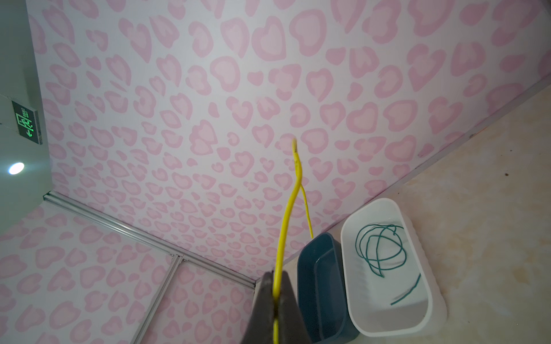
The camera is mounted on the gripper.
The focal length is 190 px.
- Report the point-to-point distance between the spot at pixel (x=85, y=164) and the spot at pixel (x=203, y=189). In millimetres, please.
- 425 mm
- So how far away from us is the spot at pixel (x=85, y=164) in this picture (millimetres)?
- That's 680 mm.
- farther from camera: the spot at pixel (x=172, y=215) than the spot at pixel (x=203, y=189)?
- Yes
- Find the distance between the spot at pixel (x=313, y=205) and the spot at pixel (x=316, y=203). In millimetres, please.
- Approximately 15 mm.
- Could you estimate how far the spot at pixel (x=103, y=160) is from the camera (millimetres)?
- About 662 mm from the camera.
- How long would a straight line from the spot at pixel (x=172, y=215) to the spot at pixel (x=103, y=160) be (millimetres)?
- About 293 mm.
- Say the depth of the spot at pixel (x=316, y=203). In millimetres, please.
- Estimated at 636 mm.
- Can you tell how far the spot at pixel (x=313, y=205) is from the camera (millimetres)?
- Maybe 643 mm.
